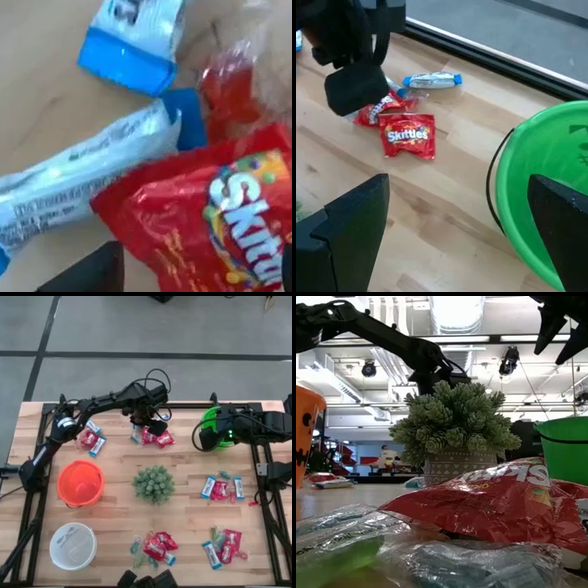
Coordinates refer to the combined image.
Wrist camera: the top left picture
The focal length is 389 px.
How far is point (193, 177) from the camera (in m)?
0.119
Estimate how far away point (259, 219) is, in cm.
11.8
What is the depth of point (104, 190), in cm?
12.0
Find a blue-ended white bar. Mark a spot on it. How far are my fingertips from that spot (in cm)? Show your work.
Where the fingertips would meet: at (206, 259), depth: about 11.0 cm
Blue-ended white bar: at (135, 26), depth: about 11.3 cm
Ahead = object depth - fingertip depth = 11.3 - 11.0 = 0.3 cm
Right of the fingertips: about -2.0 cm
Down from the fingertips: about -6.7 cm
Distance = sqrt(ahead^2 + right^2 + down^2) = sqrt(0.3^2 + (-2.0)^2 + (-6.7)^2) = 7.0 cm
